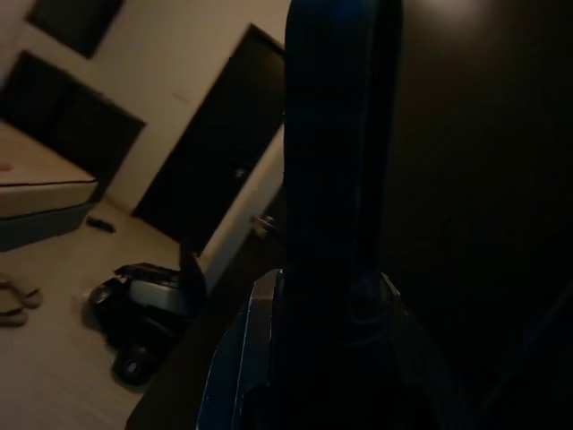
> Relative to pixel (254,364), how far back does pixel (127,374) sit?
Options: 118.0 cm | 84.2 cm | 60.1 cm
118.0 cm
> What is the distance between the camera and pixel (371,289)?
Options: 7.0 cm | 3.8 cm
7.0 cm
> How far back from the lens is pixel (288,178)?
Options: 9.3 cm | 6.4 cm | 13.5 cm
6.4 cm
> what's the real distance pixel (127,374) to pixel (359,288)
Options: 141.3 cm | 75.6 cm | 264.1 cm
141.3 cm
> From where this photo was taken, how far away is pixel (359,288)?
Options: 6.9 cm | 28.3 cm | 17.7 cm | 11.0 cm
6.9 cm
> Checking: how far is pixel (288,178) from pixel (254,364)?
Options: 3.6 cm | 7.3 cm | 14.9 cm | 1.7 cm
3.6 cm
